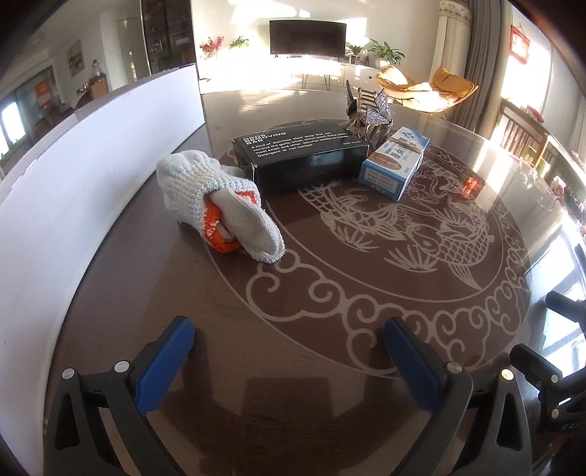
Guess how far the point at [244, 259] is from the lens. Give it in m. Looks like 0.138 m.
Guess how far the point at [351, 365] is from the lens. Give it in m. Looks like 0.099 m.
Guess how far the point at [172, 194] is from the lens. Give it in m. Looks like 0.126 m.
